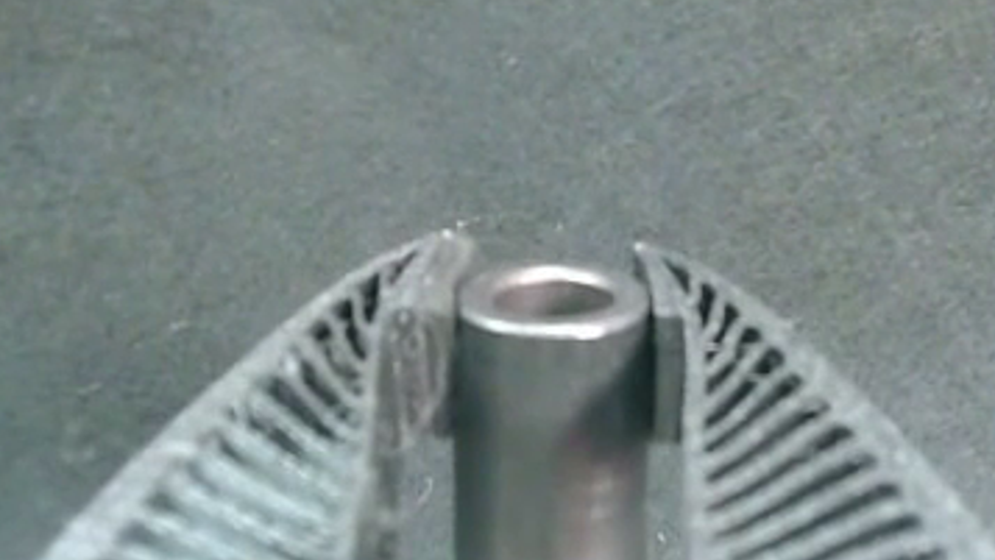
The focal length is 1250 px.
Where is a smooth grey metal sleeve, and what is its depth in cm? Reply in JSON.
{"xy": [550, 338], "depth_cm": 12.0}
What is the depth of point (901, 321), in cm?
20.8
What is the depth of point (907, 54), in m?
0.229
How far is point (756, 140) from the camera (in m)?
0.220
